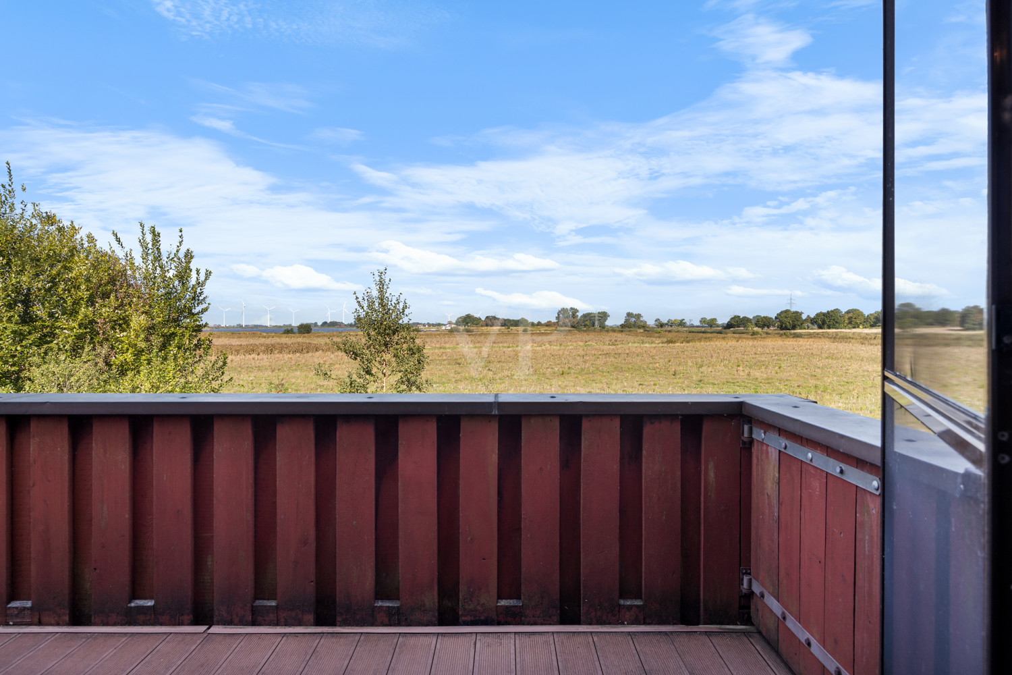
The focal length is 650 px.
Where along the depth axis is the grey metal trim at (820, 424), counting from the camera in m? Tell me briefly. I'd say 1.94 meters.
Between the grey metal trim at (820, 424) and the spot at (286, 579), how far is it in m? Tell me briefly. roughly 1.74 meters
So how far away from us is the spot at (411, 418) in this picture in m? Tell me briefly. 2.10 meters.
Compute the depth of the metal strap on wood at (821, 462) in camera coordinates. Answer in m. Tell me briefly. 1.94 meters.
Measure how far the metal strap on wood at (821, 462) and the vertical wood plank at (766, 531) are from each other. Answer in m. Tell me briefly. 0.30 meters
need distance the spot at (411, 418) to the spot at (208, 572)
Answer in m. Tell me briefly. 0.83 meters or so.
